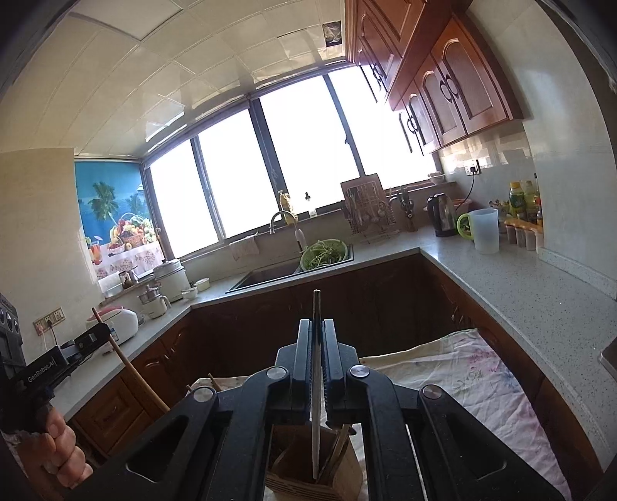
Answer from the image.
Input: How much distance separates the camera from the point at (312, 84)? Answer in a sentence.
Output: Relative to the camera, the point at (312, 84) sits at a depth of 1.59 meters.
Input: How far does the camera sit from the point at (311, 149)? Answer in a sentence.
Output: The distance between the lens and the point at (311, 149) is 1.75 meters.
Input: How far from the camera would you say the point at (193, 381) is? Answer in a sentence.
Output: From where the picture was taken, the point at (193, 381) is about 1.20 meters away.
